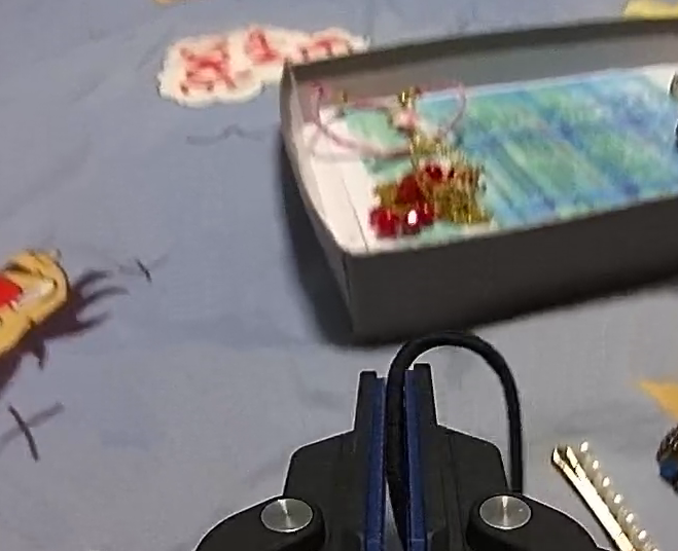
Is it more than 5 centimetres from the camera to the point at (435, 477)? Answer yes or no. Yes
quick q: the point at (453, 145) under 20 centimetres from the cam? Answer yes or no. No
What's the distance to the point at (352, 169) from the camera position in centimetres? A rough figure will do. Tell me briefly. 29 centimetres.
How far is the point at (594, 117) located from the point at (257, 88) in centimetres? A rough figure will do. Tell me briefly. Approximately 20 centimetres.
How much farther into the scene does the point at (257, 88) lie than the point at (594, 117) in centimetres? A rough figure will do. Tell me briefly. by 7 centimetres
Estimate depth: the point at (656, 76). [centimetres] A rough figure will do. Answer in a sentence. I'd estimate 34 centimetres.
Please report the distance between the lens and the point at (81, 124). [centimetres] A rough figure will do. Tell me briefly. 36 centimetres from the camera.
